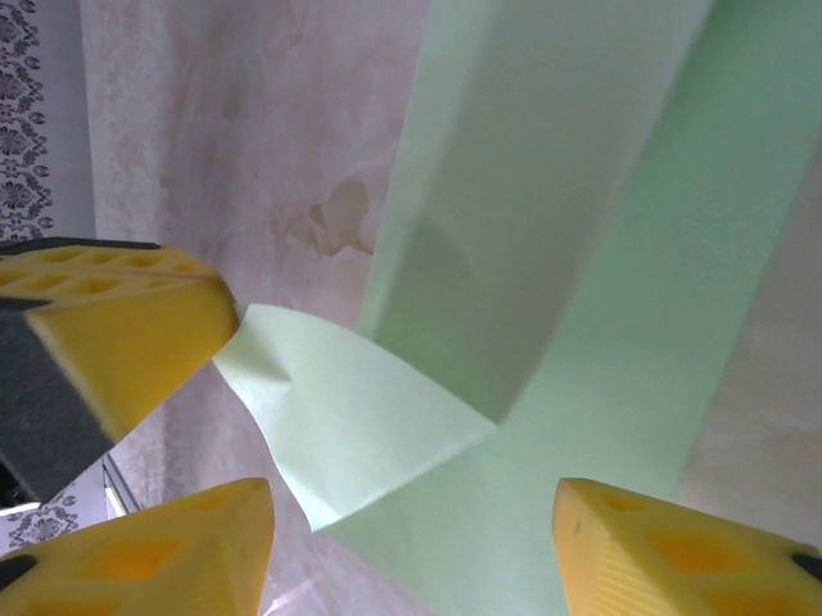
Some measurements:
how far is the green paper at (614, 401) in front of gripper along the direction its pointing approx. 0.021m
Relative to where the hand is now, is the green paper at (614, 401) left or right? right
